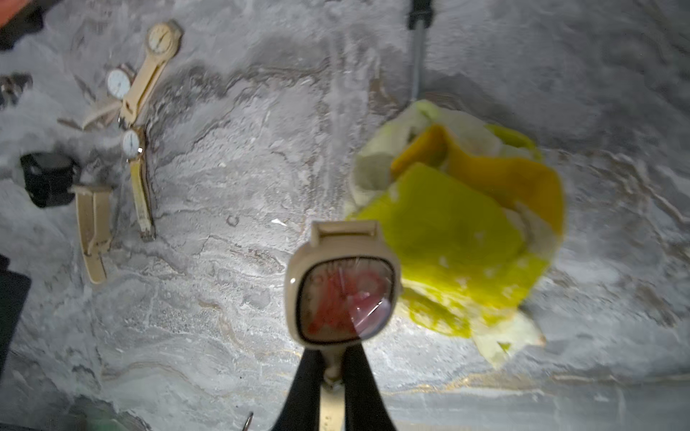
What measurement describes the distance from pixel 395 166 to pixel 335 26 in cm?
14.3

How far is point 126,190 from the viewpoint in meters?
0.282

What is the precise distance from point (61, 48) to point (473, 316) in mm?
507

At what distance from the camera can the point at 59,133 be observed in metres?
0.304

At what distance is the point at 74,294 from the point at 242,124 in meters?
0.313

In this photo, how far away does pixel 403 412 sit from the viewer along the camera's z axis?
0.216 metres

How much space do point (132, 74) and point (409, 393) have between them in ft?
1.361

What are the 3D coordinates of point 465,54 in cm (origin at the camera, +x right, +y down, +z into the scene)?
(10.4, -11.5, 19.1)

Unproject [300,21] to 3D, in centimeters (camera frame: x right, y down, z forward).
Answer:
(-3.0, -16.2, 22.1)

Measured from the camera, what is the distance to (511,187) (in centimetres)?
12.6

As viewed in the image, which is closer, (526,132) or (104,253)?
(526,132)

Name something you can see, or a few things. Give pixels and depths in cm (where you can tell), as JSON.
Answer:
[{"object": "watch", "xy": [341, 287]}, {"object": "cloth", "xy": [459, 231], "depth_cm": 12.9}]

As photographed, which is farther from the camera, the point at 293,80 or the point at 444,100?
the point at 293,80

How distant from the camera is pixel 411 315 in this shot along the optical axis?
0.519ft

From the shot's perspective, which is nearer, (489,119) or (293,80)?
(489,119)

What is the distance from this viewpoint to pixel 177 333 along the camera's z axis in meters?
0.273

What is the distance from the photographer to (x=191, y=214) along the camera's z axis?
0.261m

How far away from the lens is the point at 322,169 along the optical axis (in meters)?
0.223
